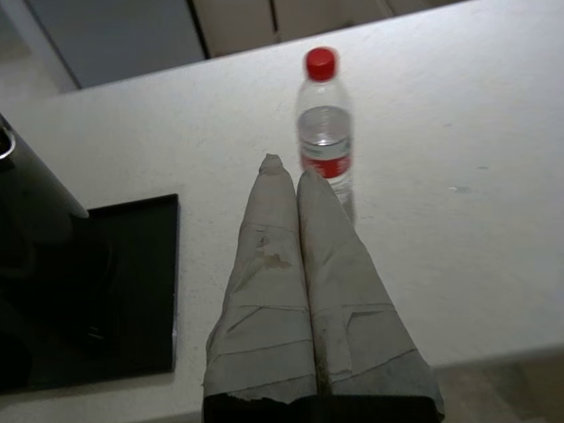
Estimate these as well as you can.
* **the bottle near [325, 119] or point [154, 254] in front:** the bottle near [325, 119]
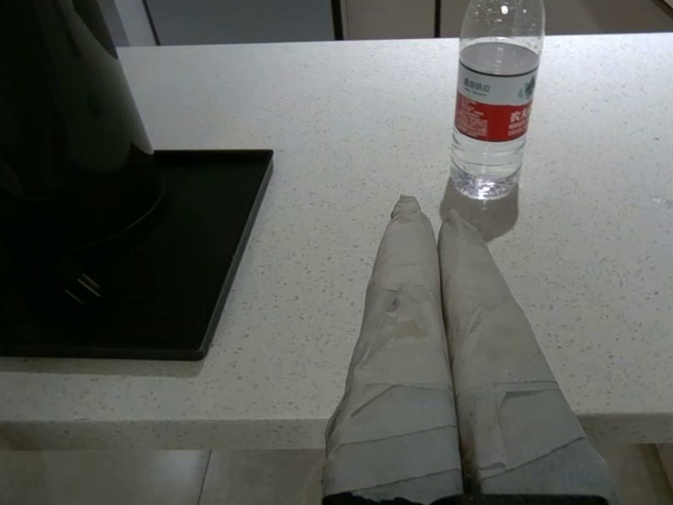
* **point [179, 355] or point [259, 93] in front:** point [179, 355]
